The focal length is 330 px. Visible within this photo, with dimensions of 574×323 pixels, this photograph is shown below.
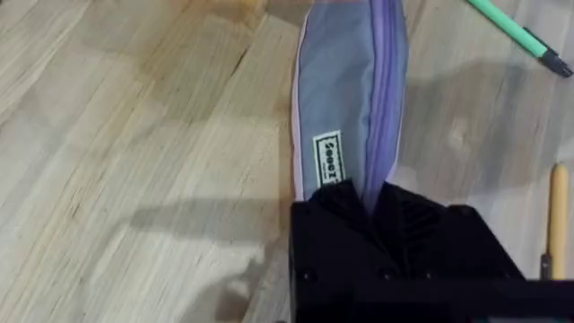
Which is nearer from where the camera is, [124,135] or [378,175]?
[378,175]

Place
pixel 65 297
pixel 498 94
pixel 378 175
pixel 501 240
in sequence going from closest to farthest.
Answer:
pixel 378 175 < pixel 65 297 < pixel 501 240 < pixel 498 94

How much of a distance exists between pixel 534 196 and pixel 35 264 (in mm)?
402

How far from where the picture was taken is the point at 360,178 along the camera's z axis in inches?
7.24

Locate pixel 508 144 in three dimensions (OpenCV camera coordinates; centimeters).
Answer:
(20.3, -1.9, 29.6)

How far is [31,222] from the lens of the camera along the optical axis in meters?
0.239

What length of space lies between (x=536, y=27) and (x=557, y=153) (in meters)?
0.133

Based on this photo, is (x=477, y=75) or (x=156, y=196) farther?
(x=477, y=75)

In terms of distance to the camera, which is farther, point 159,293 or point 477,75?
point 477,75

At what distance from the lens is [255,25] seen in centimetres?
29.6

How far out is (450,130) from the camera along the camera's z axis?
0.959ft

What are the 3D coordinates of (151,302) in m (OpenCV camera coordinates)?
(-0.096, 0.099, 0.234)

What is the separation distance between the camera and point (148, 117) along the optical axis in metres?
0.266

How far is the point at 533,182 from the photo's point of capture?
0.948 ft

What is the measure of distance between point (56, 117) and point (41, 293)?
0.433 ft

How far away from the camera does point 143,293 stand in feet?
0.772

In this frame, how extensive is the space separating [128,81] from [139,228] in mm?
122

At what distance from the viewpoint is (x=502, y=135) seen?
0.297 metres

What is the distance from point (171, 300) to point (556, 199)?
32.8 centimetres

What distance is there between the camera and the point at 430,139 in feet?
0.945

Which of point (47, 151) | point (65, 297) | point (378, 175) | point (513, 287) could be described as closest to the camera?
point (513, 287)

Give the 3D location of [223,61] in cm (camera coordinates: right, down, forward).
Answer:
(-5.3, -9.0, 28.4)

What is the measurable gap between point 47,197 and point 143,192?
6.8cm
